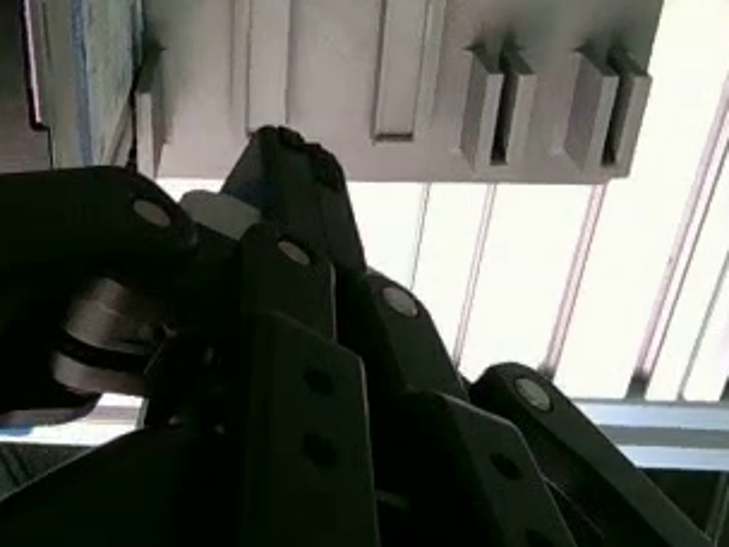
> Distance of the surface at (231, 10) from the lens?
It's 11.7 inches away.
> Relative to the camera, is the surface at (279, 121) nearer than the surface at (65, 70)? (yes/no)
no
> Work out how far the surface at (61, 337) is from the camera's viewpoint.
It's roughly 4.2 inches from the lens.
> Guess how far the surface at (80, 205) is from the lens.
4.2 inches.
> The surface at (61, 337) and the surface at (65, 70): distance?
About 3.2 inches.
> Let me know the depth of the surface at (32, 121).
6.3 inches or so.
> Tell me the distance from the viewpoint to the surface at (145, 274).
The depth is 4.2 inches.
